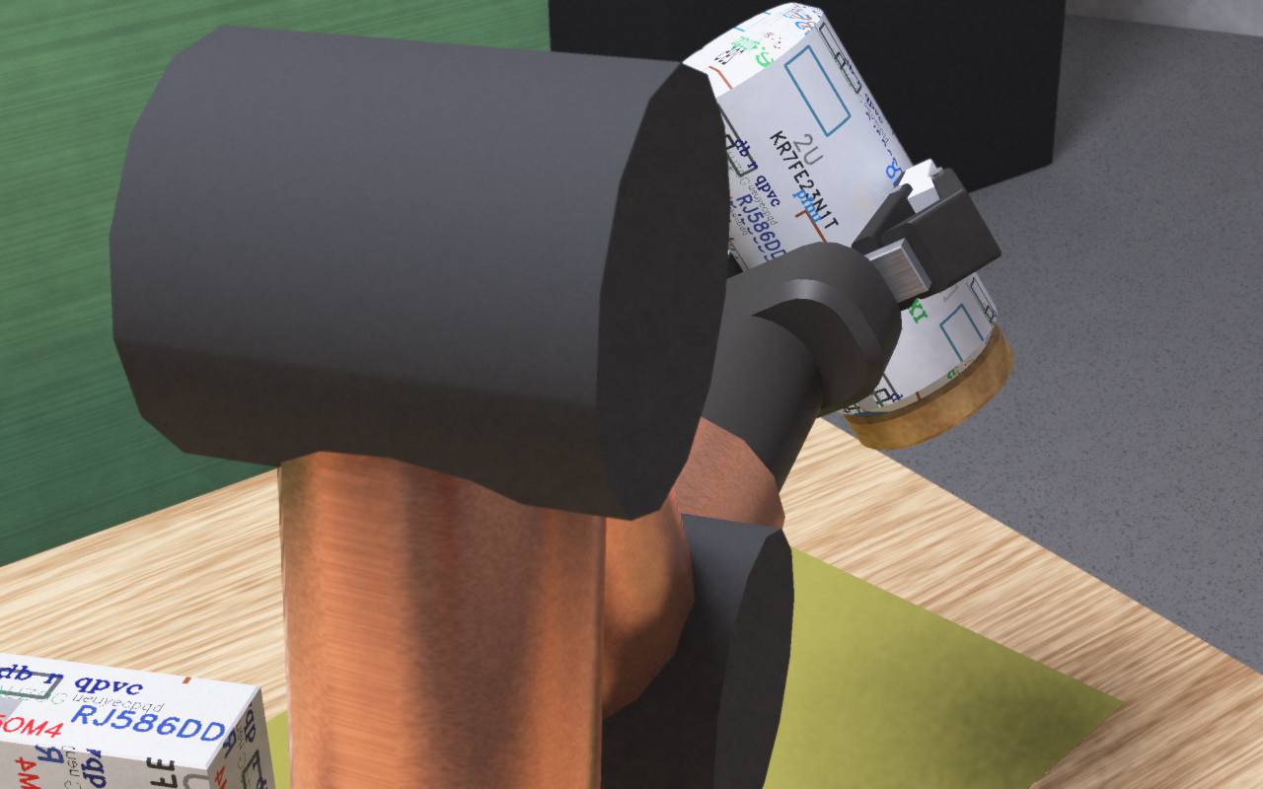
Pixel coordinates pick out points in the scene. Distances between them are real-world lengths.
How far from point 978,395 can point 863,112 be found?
106 mm

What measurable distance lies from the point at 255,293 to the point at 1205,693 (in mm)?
628

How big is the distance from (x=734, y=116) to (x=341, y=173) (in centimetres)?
33.6

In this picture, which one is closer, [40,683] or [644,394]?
[644,394]

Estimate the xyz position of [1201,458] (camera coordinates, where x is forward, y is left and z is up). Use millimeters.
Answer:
(2328, -689, -77)

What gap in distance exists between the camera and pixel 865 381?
1.896 feet

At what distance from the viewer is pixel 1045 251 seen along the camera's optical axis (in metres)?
2.860

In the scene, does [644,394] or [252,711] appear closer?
[644,394]

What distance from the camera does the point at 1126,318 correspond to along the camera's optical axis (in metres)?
2.660

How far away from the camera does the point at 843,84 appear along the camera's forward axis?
633mm

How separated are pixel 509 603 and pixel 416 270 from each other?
0.065 metres

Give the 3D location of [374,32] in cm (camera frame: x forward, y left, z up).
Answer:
(110.7, 14.8, 20.9)

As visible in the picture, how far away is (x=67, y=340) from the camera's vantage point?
41.95 inches

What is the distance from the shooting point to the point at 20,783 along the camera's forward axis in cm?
53.9

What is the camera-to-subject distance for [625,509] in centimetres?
31.4

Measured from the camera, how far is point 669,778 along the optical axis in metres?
0.439

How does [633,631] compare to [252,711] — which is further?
[252,711]

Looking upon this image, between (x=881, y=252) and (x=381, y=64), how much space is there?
11.89 inches

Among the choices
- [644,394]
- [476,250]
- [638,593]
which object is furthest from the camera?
[638,593]

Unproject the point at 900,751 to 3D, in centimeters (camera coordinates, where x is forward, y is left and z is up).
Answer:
(80.3, -11.2, -14.9)

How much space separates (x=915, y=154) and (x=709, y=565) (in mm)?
2563

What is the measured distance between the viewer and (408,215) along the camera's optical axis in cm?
29.6

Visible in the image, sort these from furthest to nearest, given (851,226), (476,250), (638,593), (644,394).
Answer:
(851,226), (638,593), (644,394), (476,250)
